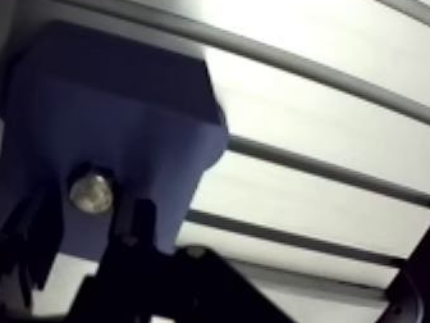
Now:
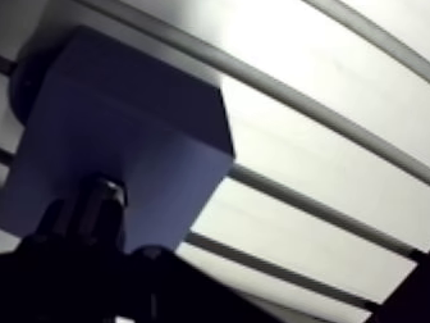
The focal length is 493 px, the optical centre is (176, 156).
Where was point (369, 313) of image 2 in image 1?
[396, 270]
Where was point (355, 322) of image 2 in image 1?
[383, 281]
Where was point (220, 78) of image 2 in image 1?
[204, 50]
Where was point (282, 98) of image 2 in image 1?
[268, 60]
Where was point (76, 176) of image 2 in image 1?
[61, 171]
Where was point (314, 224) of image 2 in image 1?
[324, 186]
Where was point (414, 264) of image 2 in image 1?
out of view
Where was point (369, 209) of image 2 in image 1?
[378, 162]
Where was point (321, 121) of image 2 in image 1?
[314, 77]
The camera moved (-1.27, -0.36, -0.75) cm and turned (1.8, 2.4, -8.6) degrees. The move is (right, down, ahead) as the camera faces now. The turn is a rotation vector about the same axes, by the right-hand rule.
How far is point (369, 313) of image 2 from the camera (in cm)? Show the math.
In image 1: (396, 270)
Lens distortion: too large to triangulate
Estimated depth ≈ 31.7 cm
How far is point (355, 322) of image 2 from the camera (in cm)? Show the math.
In image 1: (383, 281)
Lens distortion: too large to triangulate
Estimated depth ≈ 32.0 cm
